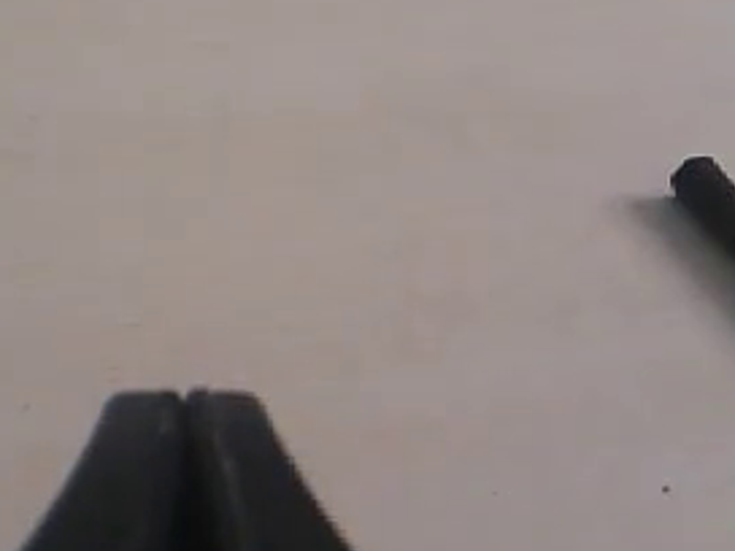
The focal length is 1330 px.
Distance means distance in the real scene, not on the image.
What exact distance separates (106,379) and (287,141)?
13.1 cm

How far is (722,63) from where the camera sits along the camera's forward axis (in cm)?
54.2

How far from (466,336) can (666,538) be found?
79 millimetres

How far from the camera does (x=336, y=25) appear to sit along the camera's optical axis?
20.76 inches

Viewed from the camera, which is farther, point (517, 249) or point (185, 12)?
point (185, 12)

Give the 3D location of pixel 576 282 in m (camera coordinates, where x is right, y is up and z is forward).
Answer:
(0.063, -0.001, 0.426)

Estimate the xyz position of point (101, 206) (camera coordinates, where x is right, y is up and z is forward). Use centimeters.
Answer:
(-8.5, 2.1, 42.0)

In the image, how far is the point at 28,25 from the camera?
1.631ft

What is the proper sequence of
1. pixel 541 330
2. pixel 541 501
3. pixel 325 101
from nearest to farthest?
pixel 541 501 < pixel 541 330 < pixel 325 101

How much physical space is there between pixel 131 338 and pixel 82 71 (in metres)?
0.142

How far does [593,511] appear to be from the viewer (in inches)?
14.06

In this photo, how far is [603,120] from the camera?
50.0 cm

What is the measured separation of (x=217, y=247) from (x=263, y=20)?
14.4cm

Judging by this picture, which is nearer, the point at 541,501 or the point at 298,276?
the point at 541,501

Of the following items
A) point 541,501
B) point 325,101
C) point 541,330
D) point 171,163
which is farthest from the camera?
point 325,101

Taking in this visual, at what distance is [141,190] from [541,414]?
0.474ft

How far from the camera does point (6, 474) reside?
335 mm

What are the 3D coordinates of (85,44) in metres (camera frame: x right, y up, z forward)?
(-0.107, 0.087, 0.492)

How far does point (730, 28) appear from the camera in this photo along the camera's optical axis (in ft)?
1.860

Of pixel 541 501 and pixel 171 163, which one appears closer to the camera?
pixel 541 501

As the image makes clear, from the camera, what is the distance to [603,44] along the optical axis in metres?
0.544

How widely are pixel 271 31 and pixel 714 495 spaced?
0.246 m

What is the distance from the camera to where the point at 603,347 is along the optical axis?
405 mm
